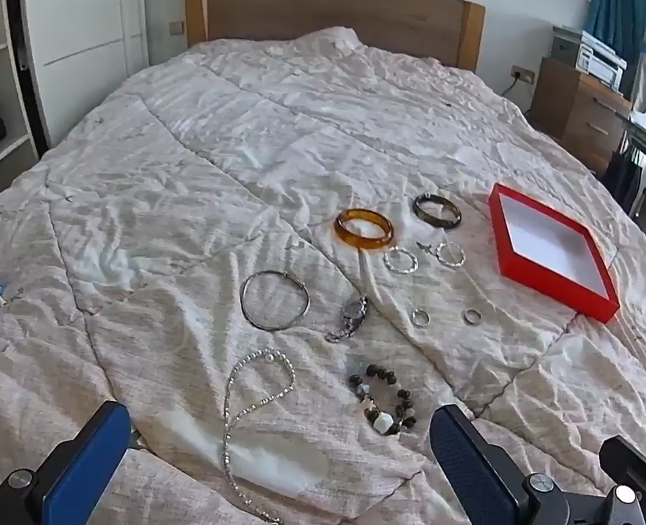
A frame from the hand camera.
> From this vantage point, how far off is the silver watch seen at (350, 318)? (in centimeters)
34.8
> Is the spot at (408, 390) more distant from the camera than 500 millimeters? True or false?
false
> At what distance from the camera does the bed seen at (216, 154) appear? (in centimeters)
58.4
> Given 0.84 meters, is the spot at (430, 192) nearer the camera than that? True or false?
true
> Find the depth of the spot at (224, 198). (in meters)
0.468
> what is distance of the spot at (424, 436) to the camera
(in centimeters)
26.4
